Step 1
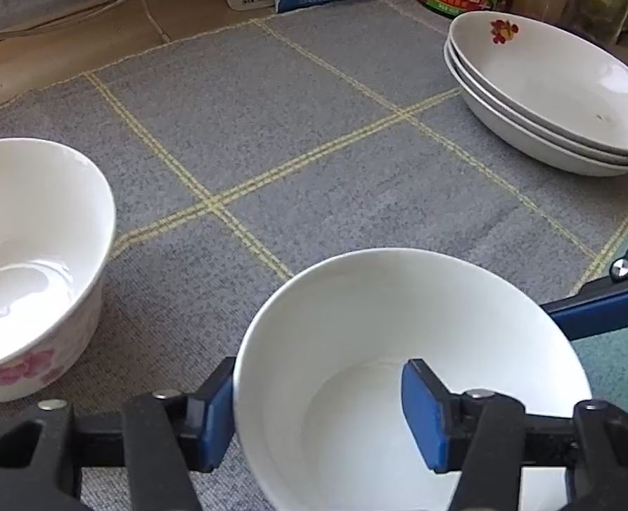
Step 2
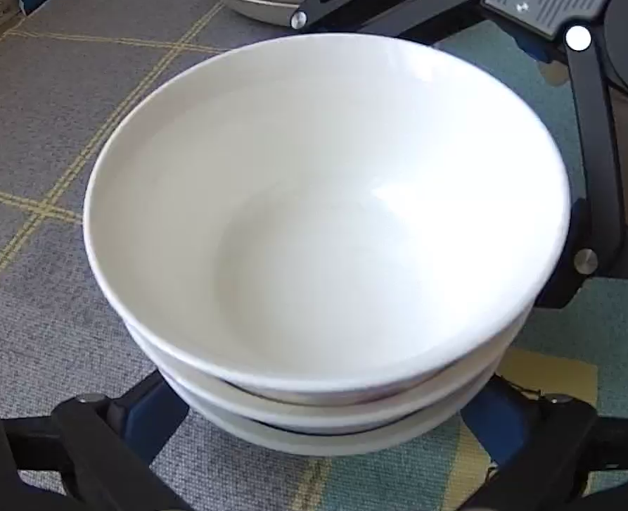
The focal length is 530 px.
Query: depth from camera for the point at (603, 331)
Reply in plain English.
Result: It's about 189 millimeters away.
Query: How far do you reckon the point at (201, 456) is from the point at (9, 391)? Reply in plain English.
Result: Around 78 millimeters, point to point.
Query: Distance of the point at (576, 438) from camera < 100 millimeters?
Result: Yep.
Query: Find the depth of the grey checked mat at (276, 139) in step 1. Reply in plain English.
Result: 292 millimeters from the camera.
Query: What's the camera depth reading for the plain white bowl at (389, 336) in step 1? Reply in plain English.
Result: About 164 millimeters from the camera.
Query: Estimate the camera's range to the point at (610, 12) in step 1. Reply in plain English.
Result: The camera is 432 millimeters from the point at (610, 12) in step 1.
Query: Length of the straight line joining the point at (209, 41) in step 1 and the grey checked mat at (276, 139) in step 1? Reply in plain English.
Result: They're about 130 millimeters apart.
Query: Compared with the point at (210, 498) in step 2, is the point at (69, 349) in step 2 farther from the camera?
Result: Yep.
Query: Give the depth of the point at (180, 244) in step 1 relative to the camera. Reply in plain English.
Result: It's about 231 millimeters away.
